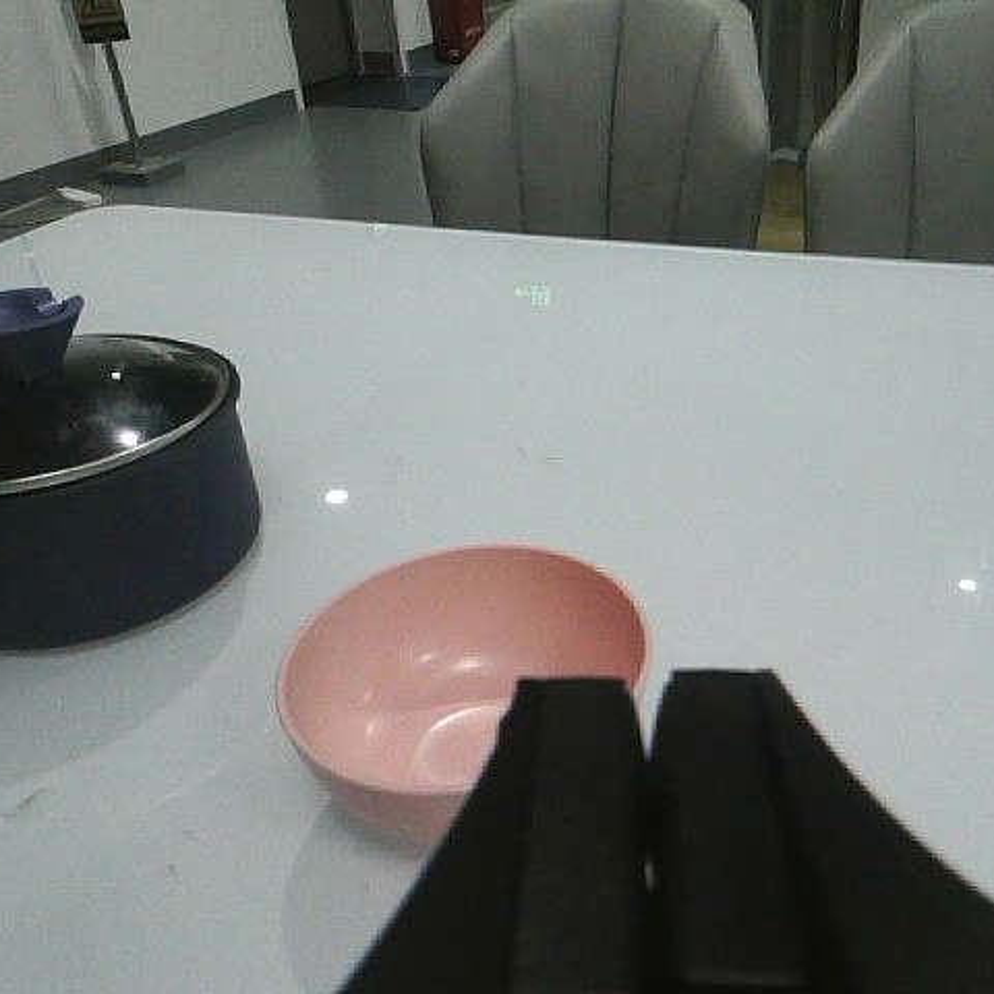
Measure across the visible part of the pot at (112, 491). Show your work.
Physical size ≈ 15.1 cm
Edge pixels: (113, 336), (113, 634)
Size in the image = 634 - 336 = 298 px
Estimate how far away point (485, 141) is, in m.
1.274
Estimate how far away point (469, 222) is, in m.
1.296
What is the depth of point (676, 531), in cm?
53.3
